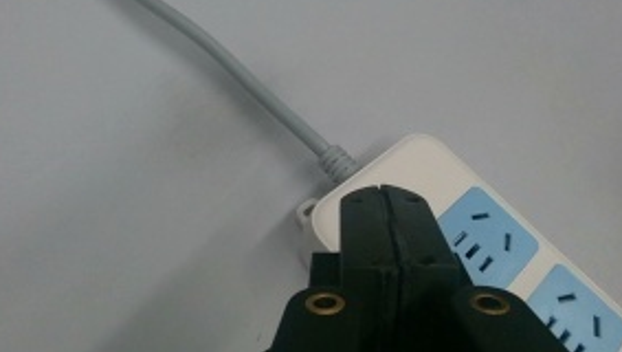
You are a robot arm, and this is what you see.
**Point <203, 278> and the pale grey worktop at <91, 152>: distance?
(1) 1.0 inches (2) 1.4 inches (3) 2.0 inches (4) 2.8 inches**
4

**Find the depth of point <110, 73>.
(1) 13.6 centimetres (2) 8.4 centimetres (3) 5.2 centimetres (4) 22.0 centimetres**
4

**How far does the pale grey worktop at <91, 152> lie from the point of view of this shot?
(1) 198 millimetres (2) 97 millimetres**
1

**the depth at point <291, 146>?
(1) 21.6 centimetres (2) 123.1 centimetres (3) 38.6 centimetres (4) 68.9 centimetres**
1

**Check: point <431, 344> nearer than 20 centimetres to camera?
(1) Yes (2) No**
1

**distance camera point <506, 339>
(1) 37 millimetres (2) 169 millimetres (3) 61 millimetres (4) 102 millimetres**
3

